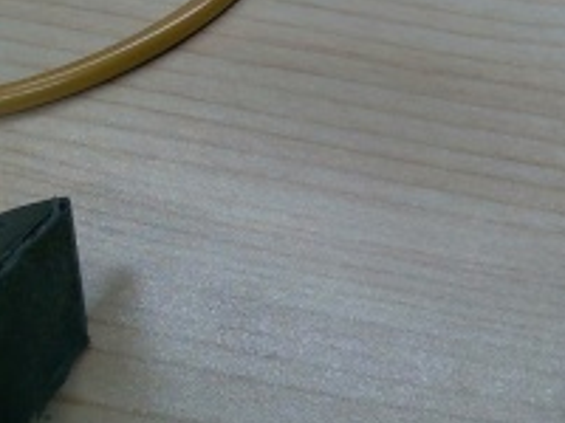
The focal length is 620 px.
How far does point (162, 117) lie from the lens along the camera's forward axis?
0.364ft

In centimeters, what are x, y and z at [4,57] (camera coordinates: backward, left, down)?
(-12.0, 5.3, -3.0)

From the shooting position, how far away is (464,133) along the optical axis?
0.11 m

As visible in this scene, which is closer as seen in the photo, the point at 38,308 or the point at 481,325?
the point at 38,308

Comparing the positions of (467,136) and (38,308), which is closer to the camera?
(38,308)

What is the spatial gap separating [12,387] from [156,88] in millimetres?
63

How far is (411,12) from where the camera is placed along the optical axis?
0.386 feet

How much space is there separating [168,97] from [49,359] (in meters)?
0.06

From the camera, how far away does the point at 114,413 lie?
0.08 metres

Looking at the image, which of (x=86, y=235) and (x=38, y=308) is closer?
(x=38, y=308)

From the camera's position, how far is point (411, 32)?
0.380ft

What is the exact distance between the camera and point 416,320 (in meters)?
0.09

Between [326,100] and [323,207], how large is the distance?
22 millimetres

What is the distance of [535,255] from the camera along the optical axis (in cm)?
9.5

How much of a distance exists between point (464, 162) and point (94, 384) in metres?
0.07

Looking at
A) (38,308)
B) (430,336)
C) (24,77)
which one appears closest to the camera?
(38,308)

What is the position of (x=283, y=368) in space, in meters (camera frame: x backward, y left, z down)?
(-0.091, 0.000, 0.023)

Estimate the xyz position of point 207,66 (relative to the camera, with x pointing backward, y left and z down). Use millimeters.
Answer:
(-115, 14, -27)

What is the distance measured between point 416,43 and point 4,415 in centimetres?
9.0

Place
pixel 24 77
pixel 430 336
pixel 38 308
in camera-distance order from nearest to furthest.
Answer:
pixel 38 308
pixel 430 336
pixel 24 77

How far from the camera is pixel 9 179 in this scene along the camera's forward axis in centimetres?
10.7

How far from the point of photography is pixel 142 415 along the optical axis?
86 millimetres

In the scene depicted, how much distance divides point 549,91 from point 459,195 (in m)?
0.03
